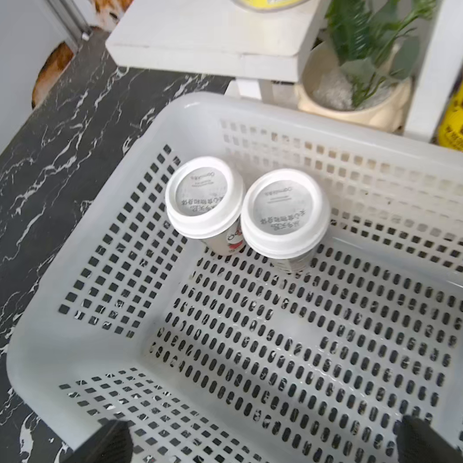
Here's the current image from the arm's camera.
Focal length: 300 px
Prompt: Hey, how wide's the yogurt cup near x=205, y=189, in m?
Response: Somewhere near 0.06 metres.

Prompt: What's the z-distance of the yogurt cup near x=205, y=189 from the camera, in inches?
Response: 10 inches from the camera.

